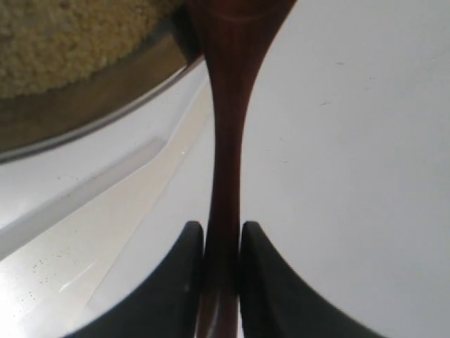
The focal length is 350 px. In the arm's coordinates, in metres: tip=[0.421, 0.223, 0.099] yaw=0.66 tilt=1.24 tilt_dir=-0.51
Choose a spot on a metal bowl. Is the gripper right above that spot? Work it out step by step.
Metal bowl: pixel (91, 116)
Spot straight below the gripper: left of the picture
Offset right in the picture ≈ 0.004 m
Offset up in the picture ≈ 0.039 m
Picture right, in the arm's axes = (cos(yaw), sin(yaw)) = (cos(0.66), sin(0.66)) = (0.790, 0.613)
Picture up, in the arm's axes = (-sin(yaw), cos(yaw)) = (-0.613, 0.790)
Move = offset right · picture right + offset up · picture up = 0.004 · (0.790, 0.613) + 0.039 · (-0.613, 0.790) = (-0.021, 0.033) m
Target = tip + move = (0.421, 0.223) + (-0.021, 0.033) = (0.400, 0.256) m
Length of the move = √((-0.021)² + 0.033²) = 0.039 m
Lined up (within 0.02 m)? 0.039 ≥ 0.02, so no
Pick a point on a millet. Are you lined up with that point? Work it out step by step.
Millet: pixel (63, 34)
Spot straight below the gripper: left of the picture
Offset right in the picture ≈ 0.014 m
Offset up in the picture ≈ 0.050 m
Picture right, in the arm's axes = (cos(yaw), sin(yaw)) = (cos(0.66), sin(0.66)) = (0.790, 0.613)
Picture up, in the arm's axes = (-sin(yaw), cos(yaw)) = (-0.613, 0.790)
Move = offset right · picture right + offset up · picture up = 0.014 · (0.790, 0.613) + 0.050 · (-0.613, 0.790) = (-0.020, 0.048) m
Target = tip + move = (0.421, 0.223) + (-0.020, 0.048) = (0.401, 0.271) m
Length of the move = √((-0.020)² + 0.048²) = 0.052 m
Lined up (within 0.02 m)? 0.052 ≥ 0.02, so no
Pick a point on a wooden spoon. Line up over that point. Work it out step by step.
Wooden spoon: pixel (227, 155)
Spot straight below the gripper: left of the picture
Offset right in the picture ≈ 0.023 m
Offset up in the picture ≈ 0.018 m
Picture right, in the arm's axes = (cos(yaw), sin(yaw)) = (cos(0.66), sin(0.66)) = (0.790, 0.613)
Picture up, in the arm's axes = (-sin(yaw), cos(yaw)) = (-0.613, 0.790)
Move = offset right · picture right + offset up · picture up = 0.023 · (0.790, 0.613) + 0.018 · (-0.613, 0.790) = (0.007, 0.028) m
Target = tip + move = (0.421, 0.223) + (0.007, 0.028) = (0.428, 0.251) m
Length of the move = √(0.007² + 0.028²) = 0.029 m
Lined up already (within 0.02 m)? 0.029 ≥ 0.02, so no
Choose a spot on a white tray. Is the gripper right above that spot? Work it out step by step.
White tray: pixel (351, 140)
Spot straight below the gripper: left of the picture
Offset right in the picture ≈ 0.167 m
Offset up in the picture ≈ -0.260 m
Picture right, in the arm's axes = (cos(yaw), sin(yaw)) = (cos(0.66), sin(0.66)) = (0.790, 0.613)
Picture up, in the arm's axes = (-sin(yaw), cos(yaw)) = (-0.613, 0.790)
Move = offset right · picture right + offset up · picture up = 0.167 · (0.790, 0.613) + (-0.260) · (-0.613, 0.790) = (0.291, -0.103) m
Target = tip + move = (0.421, 0.223) + (0.291, -0.103) = (0.712, 0.120) m
Length of the move = √(0.291² + (-0.103)²) = 0.309 m
Lined up (within 0.02 m)? 0.309 ≥ 0.02, so no
